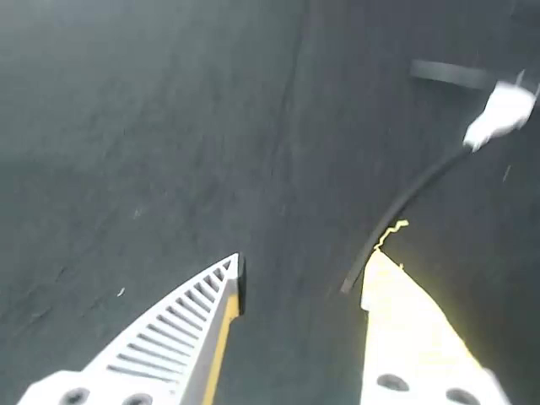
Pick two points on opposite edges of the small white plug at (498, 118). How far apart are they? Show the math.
True size ≈ 2.1 cm
Endpoints: (484, 109), (514, 128)
Size in pixels = √((514 - 484)² + (128 - 109)²) = 36 px
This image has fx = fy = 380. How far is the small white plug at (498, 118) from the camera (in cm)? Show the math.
Distance = focal length × true size / size in pixels = 380 × 2.1 / 36 = 22.2 cm
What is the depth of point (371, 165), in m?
0.23
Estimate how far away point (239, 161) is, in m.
0.25
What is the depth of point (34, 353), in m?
0.21
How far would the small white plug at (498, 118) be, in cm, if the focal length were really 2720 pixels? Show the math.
Distance = focal length × true size / size in pixels = 2720 × 2.1 / 36 = 158.7 cm
